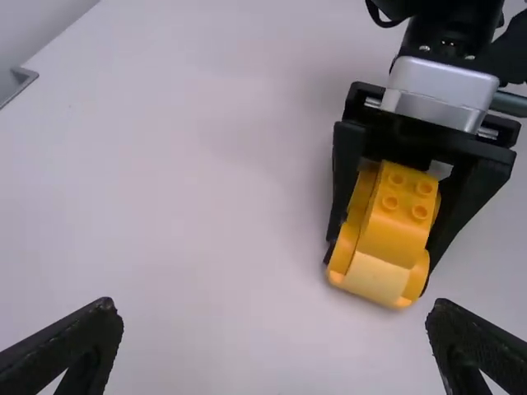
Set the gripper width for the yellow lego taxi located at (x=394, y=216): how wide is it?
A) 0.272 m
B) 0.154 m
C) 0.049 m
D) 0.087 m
C
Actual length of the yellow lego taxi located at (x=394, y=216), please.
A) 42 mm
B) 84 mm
B
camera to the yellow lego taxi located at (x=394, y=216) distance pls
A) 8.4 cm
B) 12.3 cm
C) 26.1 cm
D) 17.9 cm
D
